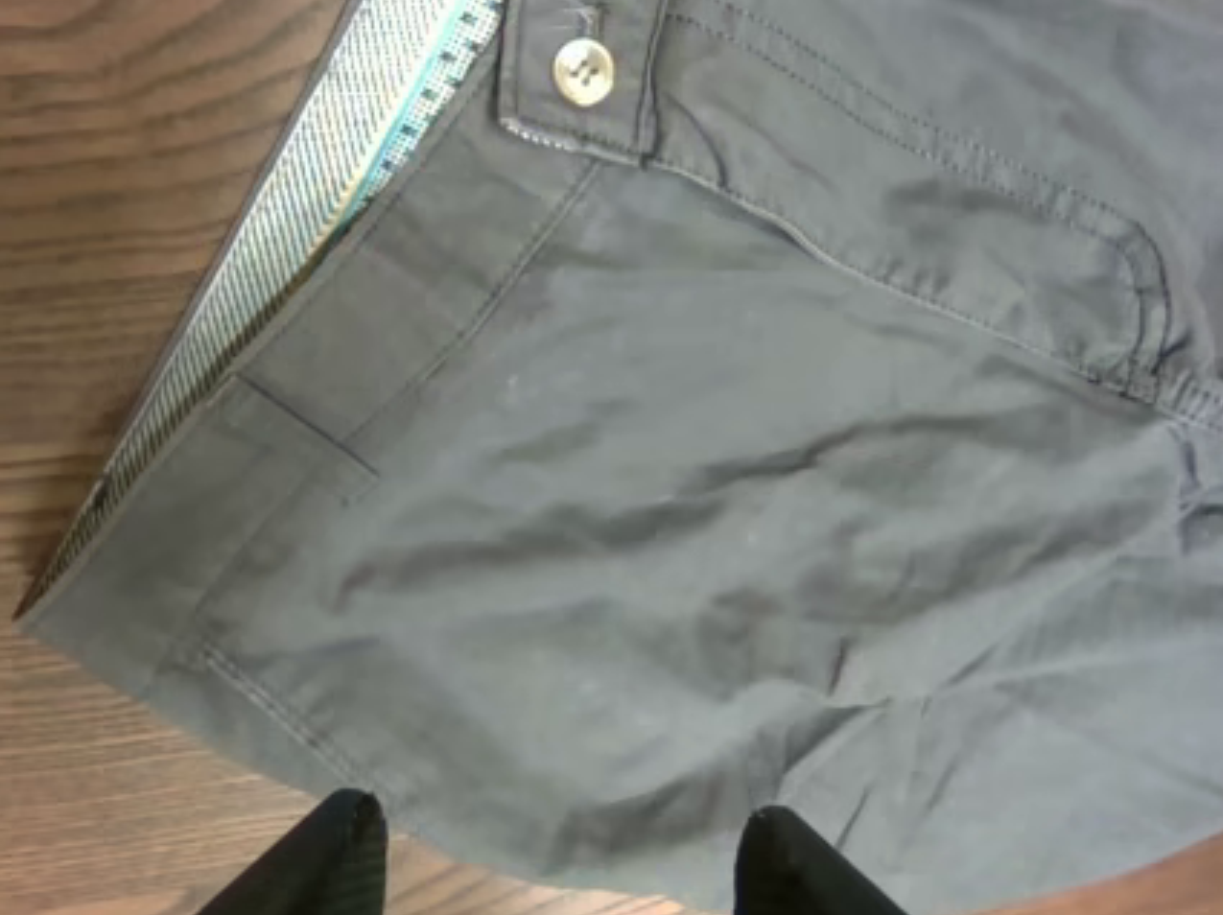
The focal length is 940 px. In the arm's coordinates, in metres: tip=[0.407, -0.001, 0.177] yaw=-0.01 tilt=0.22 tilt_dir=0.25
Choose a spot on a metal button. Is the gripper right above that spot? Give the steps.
Metal button: pixel (579, 64)
Spot straight below the gripper: (426, 379)
Error right in the image ≈ 0.042 m
Error up in the image ≈ 0.080 m
Image right, in the arm's axes = (cos(yaw), sin(yaw)) = (cos(-0.01), sin(-0.01)) = (1.000, -0.010)
Image up, in the arm's axes = (-sin(yaw), cos(yaw)) = (0.010, 1.000)
Move = error right × image right + error up × image up = 0.042 × (1.000, -0.010) + 0.080 × (0.010, 1.000) = (0.043, 0.080) m
Goal = tip + move = (0.407, -0.001) + (0.043, 0.080) = (0.450, 0.079) m
Length of the move = √(0.043² + 0.080²) = 0.091 m
Lined up (within 0.02 m)? 0.091 ≥ 0.02, so no
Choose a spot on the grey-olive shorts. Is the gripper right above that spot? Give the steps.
Grey-olive shorts: pixel (778, 458)
Spot straight below the gripper: (426, 379)
Error right in the image ≈ 0.108 m
Error up in the image ≈ -0.032 m
Image right, in the arm's axes = (cos(yaw), sin(yaw)) = (cos(-0.01), sin(-0.01)) = (1.000, -0.010)
Image up, in the arm's axes = (-sin(yaw), cos(yaw)) = (0.010, 1.000)
Move = error right × image right + error up × image up = 0.108 × (1.000, -0.010) + (-0.032) × (0.010, 1.000) = (0.108, -0.033) m
Goal = tip + move = (0.407, -0.001) + (0.108, -0.033) = (0.515, -0.034) m
Length of the move = √(0.108² + (-0.033)²) = 0.113 m
Lined up (within 0.02 m)? 0.113 ≥ 0.02, so no
